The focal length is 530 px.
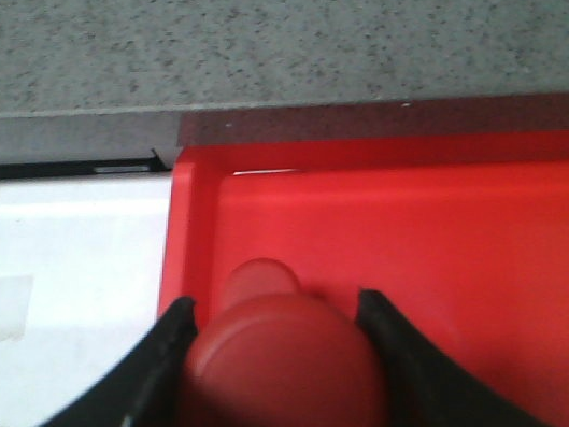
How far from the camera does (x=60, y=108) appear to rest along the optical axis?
28.2cm

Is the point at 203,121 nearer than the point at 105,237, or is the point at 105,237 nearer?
the point at 203,121

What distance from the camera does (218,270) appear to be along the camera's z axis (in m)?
0.332

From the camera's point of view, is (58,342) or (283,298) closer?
(283,298)

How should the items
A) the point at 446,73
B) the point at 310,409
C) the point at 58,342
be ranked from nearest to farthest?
the point at 310,409, the point at 446,73, the point at 58,342

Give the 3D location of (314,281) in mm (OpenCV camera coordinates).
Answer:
(18, 41, 326)

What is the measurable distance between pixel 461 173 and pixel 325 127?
10.6cm

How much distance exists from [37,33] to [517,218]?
1.003 feet

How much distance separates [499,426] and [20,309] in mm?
329

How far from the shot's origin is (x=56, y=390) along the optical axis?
1.022 feet

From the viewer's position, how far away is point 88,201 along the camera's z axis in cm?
36.1

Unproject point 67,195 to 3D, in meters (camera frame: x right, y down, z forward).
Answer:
(-0.150, -0.013, 0.364)

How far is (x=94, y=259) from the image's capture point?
1.125 ft

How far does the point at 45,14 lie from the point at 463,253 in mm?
286

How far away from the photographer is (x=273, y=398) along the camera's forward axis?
84 millimetres

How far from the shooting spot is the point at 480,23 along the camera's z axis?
274 millimetres

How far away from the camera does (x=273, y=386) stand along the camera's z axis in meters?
0.084

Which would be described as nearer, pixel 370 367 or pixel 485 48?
pixel 370 367

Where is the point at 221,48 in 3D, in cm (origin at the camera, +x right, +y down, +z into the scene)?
(-3.5, -9.0, 28.5)

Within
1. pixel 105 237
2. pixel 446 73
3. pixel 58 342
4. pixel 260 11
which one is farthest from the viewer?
pixel 105 237

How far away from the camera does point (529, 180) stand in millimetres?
336

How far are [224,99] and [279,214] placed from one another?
0.097 m

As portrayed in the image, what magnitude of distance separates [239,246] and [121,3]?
16.2cm
